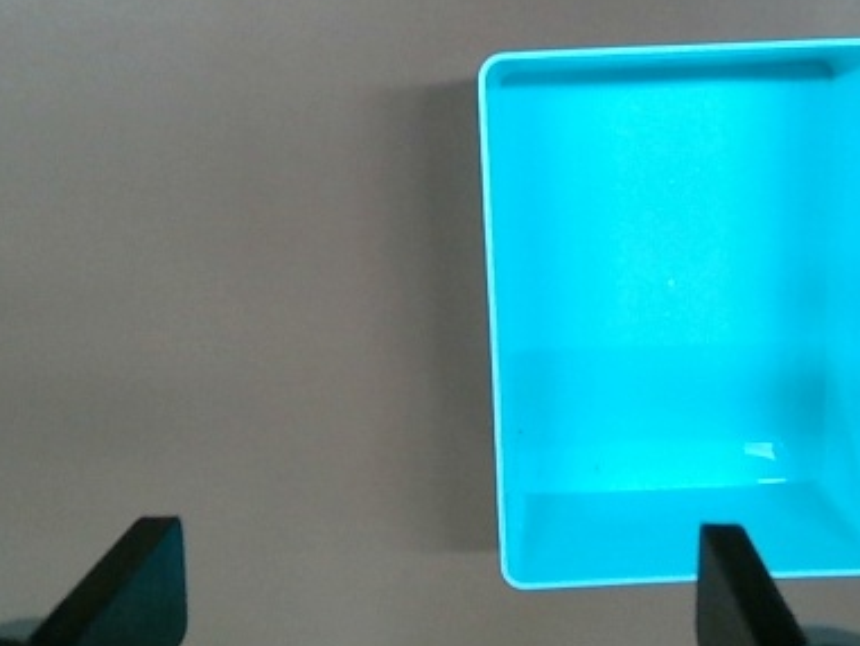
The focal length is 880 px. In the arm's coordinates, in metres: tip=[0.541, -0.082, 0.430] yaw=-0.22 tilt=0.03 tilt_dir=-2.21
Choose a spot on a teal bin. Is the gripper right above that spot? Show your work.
Teal bin: at (694, 57)
Going straight down, the gripper lands at: (489, 241)
Gap right in the picture ≈ 0.119 m
Gap up in the picture ≈ 0.100 m
Picture right, in the arm's axes = (cos(yaw), sin(yaw)) = (cos(-0.22), sin(-0.22)) = (0.976, -0.218)
Picture up, in the arm's axes = (-sin(yaw), cos(yaw)) = (0.218, 0.976)
Move = gap right × picture right + gap up × picture up = 0.119 × (0.976, -0.218) + 0.100 × (0.218, 0.976) = (0.138, 0.072) m
Target = tip + move = (0.541, -0.082) + (0.138, 0.072) = (0.679, -0.010) m
Length of the move = √(0.138² + 0.072²) = 0.156 m
Lined up (within 0.02 m)? 0.156 ≥ 0.02, so no
